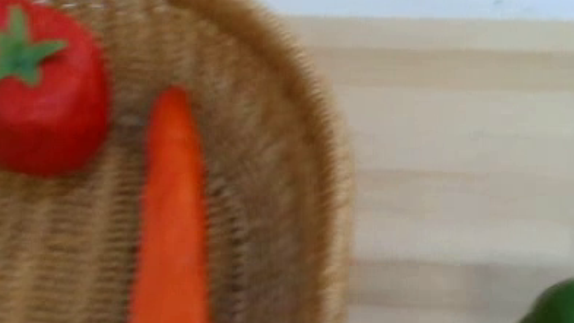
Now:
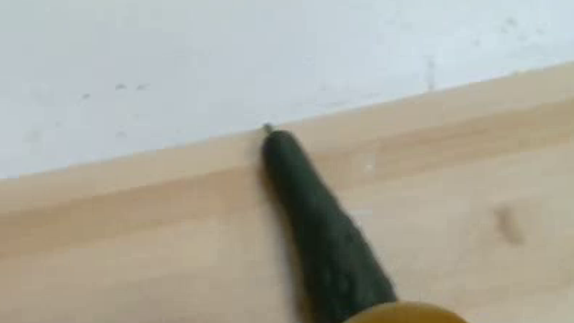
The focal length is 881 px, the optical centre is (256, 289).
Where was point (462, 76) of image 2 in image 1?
out of view
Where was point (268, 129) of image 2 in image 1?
out of view
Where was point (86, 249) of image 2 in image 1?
[459, 95]
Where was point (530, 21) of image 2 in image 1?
out of view
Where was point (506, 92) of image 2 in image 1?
out of view
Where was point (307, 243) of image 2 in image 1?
out of view
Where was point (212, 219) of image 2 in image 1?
out of view
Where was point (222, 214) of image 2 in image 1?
out of view
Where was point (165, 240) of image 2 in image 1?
[536, 103]
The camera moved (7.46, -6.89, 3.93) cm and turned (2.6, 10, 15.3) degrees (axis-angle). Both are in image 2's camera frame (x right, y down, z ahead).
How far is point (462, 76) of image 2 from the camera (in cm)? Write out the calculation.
Same point in image 1: out of view, so can't triangulate
Depth by eye ≈ 44.1 cm
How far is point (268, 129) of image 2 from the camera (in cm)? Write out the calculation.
Same point in image 1: out of view, so can't triangulate
Depth by eye ≈ 43.0 cm
